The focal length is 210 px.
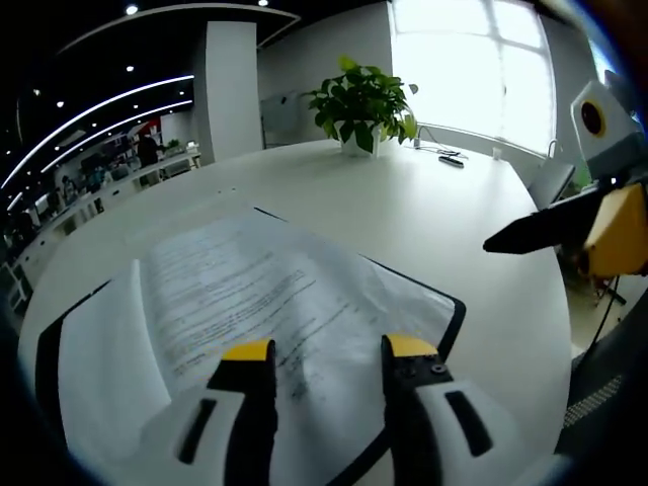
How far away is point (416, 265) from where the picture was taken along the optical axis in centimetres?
19.4

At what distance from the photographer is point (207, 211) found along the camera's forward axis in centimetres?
33.7

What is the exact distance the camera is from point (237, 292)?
15.8 cm

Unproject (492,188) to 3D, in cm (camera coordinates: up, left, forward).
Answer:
(14.5, -44.4, 43.1)

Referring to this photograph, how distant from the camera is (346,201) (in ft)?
1.084

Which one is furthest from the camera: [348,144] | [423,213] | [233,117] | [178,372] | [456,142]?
[233,117]

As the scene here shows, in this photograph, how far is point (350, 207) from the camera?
0.315 metres

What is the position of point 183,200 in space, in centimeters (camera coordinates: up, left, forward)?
(9.9, 33.5, 41.2)

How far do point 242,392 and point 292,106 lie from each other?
3307mm

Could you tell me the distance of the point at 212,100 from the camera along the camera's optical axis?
73.36 inches

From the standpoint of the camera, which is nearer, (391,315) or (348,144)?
(391,315)

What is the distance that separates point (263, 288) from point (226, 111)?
2802mm

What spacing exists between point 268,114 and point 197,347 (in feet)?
12.022

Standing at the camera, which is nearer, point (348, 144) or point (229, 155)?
point (348, 144)

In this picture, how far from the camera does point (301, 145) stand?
1056 millimetres

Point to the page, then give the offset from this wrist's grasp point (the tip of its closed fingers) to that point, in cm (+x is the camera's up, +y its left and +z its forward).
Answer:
(253, 284), offset (2.5, 6.4, 5.1)

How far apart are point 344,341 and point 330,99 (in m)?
0.723

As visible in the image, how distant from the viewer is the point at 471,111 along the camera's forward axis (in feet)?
4.526
